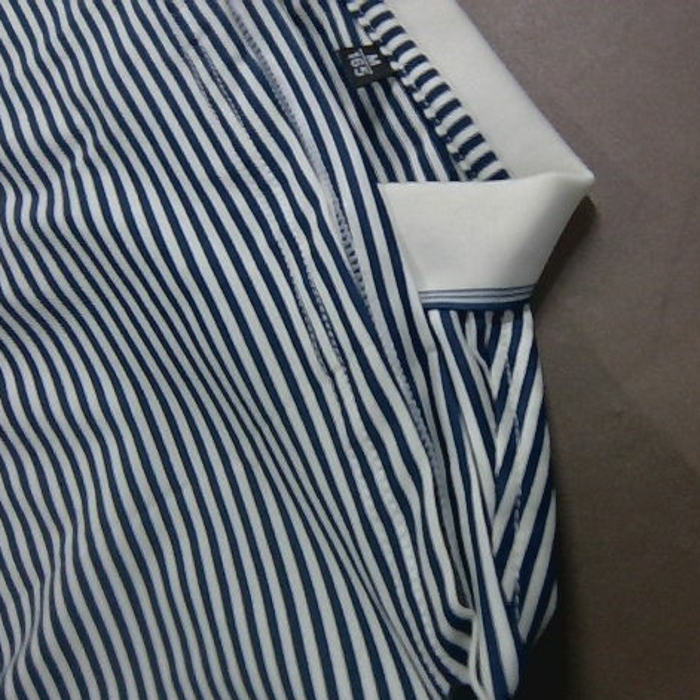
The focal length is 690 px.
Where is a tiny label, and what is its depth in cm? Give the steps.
Position in the image: (364, 66)
Endpoints: (343, 70), (383, 55)
Size in the image = √((383 − 343)² + (70 − 55)²) = 43 px
Actual size ≈ 1.3 cm
Distance = focal length × actual size / size in the image = 690 × 1.3 / 43 = 20.9 cm
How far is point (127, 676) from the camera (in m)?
0.208
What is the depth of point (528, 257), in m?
0.197
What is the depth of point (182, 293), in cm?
21.0
